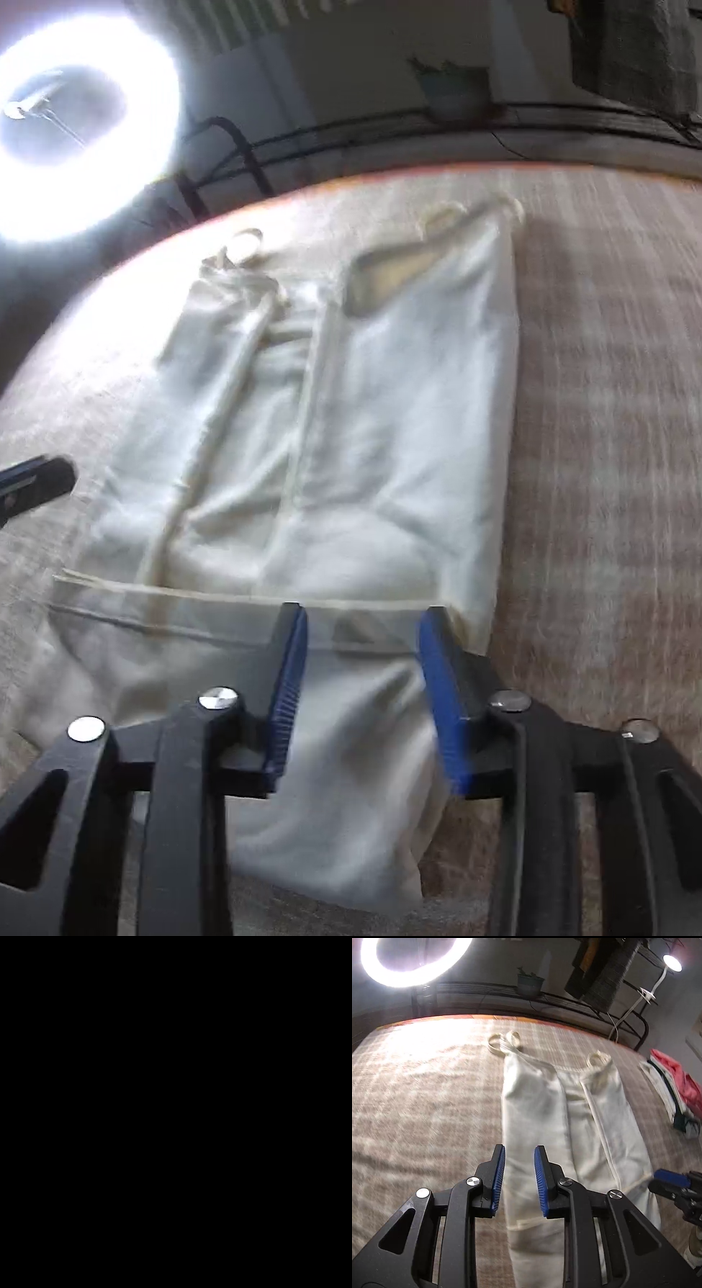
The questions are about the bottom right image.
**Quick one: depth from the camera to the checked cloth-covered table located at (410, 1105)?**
18.0 centimeters

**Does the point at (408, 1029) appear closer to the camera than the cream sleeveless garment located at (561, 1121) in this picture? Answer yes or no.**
no

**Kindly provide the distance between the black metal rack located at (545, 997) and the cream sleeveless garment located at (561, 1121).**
92.3 centimeters

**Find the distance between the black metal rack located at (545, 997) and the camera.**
81.2 centimeters

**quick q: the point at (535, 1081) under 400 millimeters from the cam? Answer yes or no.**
yes

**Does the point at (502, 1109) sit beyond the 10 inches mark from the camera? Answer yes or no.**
no

